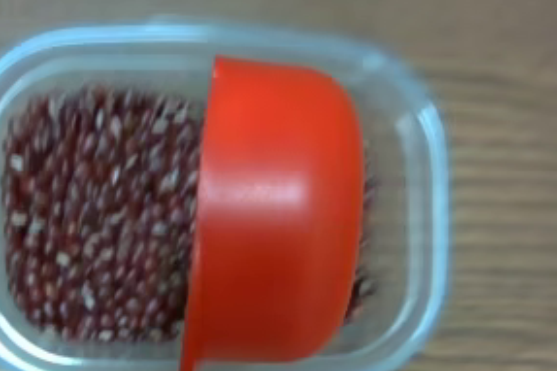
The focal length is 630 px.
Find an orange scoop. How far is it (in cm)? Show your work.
Pixel: (278, 214)
Edges: (193, 267), (350, 283)
Apparent span = sqrt((350 - 193)^2 + (283 - 267)^2) = 158 px
Real span ≈ 2.7 cm
Distance from the camera = focal length * real span / apparent span = 630 * 2.7 / 158 = 10.8 cm
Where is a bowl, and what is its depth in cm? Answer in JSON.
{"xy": [158, 55], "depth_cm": 20.2}
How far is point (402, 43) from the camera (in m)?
0.285
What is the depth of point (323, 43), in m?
0.204
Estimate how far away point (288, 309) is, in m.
0.105
